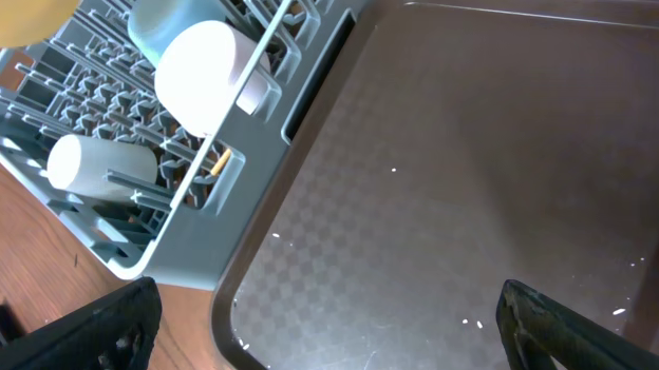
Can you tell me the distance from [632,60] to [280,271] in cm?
32.8

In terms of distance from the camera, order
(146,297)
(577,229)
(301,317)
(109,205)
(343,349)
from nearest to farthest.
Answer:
(146,297) < (577,229) < (343,349) < (301,317) < (109,205)

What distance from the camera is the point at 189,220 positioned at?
277 millimetres

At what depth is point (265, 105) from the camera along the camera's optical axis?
30.8 centimetres

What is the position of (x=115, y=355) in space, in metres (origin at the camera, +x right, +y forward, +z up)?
(-0.052, 0.081, -0.041)

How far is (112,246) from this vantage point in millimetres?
299

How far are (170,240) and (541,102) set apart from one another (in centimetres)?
31.4

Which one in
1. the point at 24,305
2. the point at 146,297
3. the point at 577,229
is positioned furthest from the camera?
the point at 24,305

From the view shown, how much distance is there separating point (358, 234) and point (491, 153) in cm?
12.8

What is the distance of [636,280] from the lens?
21.9 centimetres

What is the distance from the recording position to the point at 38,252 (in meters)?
0.480

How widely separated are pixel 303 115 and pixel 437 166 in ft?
0.458

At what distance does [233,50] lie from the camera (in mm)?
304

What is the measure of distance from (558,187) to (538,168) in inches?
0.76

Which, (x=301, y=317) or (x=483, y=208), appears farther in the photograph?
(x=301, y=317)

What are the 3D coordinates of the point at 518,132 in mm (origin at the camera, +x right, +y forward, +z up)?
(150, 273, 42)

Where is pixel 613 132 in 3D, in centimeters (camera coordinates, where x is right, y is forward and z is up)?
(20.4, 24.7, 3.8)

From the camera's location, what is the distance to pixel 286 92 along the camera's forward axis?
0.317 m

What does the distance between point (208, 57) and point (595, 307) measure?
356mm

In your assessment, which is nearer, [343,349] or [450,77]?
[343,349]

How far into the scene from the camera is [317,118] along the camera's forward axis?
0.347 metres

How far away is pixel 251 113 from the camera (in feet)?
0.979

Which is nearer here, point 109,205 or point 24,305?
point 109,205
